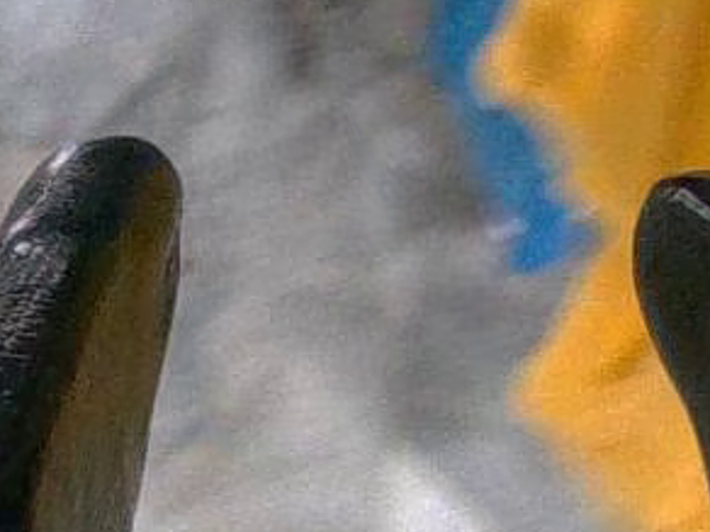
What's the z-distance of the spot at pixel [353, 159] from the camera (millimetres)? About 941 millimetres.
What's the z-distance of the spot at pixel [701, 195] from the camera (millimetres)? About 90 millimetres.
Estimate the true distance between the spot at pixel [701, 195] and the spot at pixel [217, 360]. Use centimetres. About 77.3 centimetres.
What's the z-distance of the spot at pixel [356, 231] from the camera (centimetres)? About 90.4 centimetres.
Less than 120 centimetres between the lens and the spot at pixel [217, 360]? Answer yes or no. Yes.
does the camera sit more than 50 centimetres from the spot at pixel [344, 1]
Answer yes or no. Yes.
